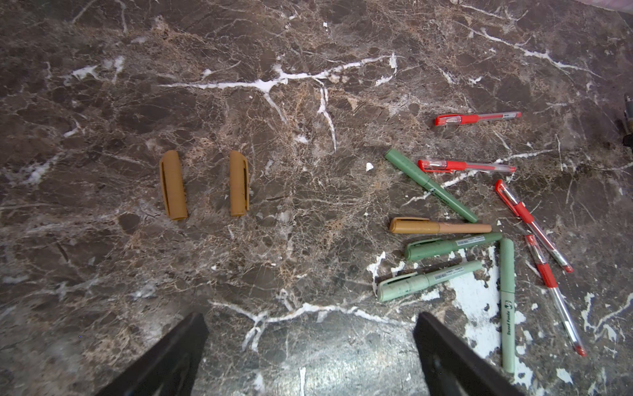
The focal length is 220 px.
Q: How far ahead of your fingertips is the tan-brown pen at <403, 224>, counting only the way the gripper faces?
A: approximately 14.0cm
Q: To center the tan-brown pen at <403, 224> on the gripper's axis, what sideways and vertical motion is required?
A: right 10.6cm and down 4.5cm
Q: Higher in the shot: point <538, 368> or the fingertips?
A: the fingertips
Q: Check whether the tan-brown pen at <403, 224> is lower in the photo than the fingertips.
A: no
